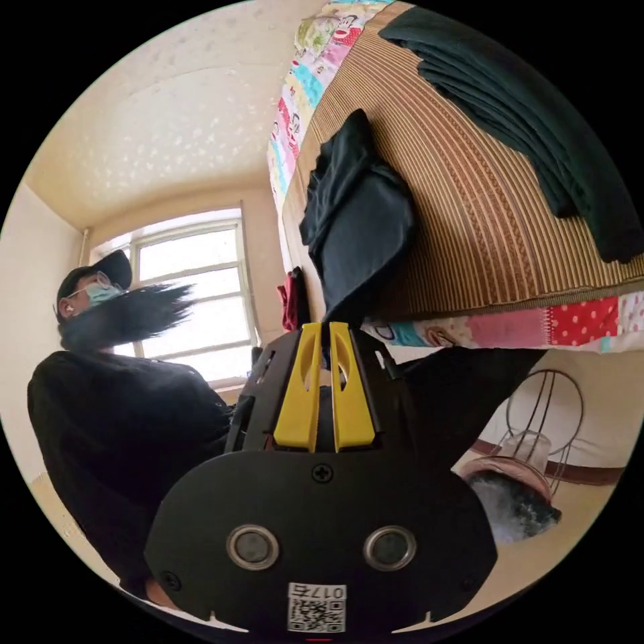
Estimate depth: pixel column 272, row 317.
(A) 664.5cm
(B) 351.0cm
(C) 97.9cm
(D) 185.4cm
(D) 185.4cm
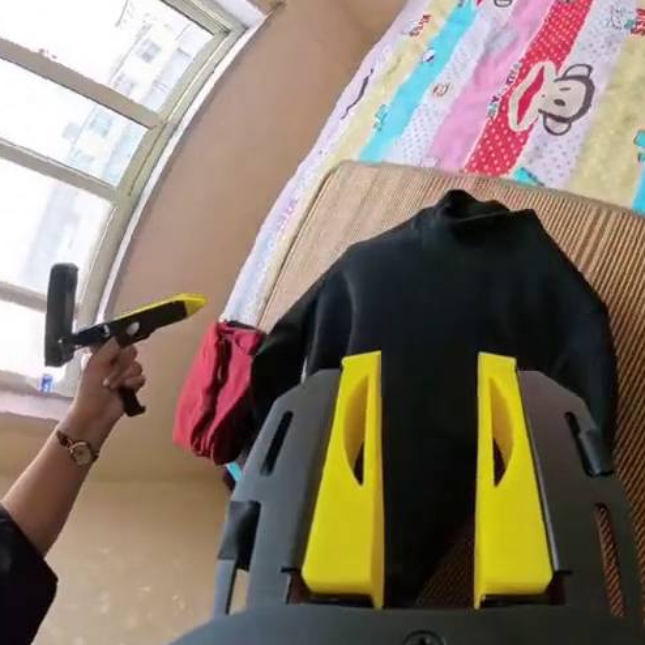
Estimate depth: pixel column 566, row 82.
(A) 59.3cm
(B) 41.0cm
(A) 59.3cm
